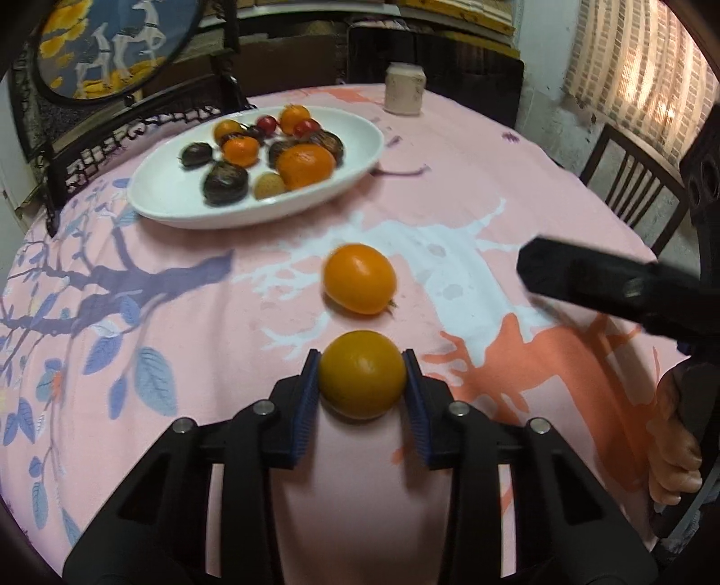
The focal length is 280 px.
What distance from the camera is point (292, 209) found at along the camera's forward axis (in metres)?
0.18

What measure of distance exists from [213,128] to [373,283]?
1.031 ft

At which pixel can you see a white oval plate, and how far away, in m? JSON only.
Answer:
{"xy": [171, 203], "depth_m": 0.200}

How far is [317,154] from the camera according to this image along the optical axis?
19.2cm

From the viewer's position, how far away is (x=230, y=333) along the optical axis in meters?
0.14

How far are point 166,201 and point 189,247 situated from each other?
76 mm

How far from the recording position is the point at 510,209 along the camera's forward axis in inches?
8.99

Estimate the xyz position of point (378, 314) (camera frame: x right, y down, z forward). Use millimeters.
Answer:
(10, 16, 153)

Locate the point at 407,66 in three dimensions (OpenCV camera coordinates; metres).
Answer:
(0.077, -0.354, 0.339)

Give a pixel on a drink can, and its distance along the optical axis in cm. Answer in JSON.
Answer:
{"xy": [404, 88], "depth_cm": 35.3}

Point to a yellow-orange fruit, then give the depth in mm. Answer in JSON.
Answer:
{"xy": [361, 372], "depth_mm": 97}

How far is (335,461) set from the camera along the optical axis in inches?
3.99

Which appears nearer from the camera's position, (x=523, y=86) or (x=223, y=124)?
(x=223, y=124)

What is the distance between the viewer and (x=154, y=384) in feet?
0.37

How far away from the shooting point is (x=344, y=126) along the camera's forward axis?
0.28 meters

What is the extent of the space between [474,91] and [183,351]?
2.02m

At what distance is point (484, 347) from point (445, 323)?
0.088 ft

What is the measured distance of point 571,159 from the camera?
3.368 feet

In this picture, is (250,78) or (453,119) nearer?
(453,119)

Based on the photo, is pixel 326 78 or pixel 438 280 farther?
pixel 326 78
